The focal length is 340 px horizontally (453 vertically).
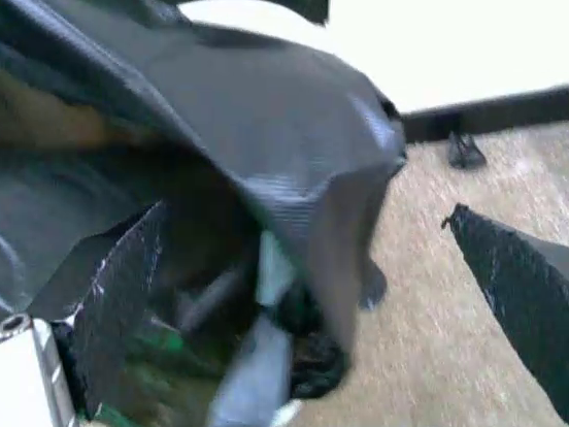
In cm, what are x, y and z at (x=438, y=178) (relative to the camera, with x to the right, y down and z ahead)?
(23.7, -4.0, 52.4)

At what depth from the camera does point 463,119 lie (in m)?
0.540

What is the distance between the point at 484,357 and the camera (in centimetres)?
38.3

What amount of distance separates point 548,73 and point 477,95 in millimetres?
95

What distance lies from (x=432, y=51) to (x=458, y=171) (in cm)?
14.7

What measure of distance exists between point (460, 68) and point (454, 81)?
0.057ft

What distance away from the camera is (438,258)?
0.455m

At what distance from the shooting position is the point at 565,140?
52.5 centimetres

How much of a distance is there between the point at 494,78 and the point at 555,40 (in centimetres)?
7.6

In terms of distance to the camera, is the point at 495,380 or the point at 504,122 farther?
the point at 504,122

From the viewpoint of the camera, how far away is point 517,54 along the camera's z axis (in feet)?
1.563

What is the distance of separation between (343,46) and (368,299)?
0.261 m

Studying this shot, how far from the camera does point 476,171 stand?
1.707 ft

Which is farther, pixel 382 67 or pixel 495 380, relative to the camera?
pixel 382 67

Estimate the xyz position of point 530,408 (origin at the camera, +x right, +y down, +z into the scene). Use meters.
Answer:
(0.252, 0.150, 0.351)

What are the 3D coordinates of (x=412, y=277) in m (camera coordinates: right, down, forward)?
(0.168, 0.063, 0.447)

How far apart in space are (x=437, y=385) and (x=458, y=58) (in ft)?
1.096

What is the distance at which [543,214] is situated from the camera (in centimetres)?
46.6

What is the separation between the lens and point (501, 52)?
47.4cm

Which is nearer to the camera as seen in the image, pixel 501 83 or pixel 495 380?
pixel 495 380

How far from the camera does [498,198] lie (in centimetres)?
49.0
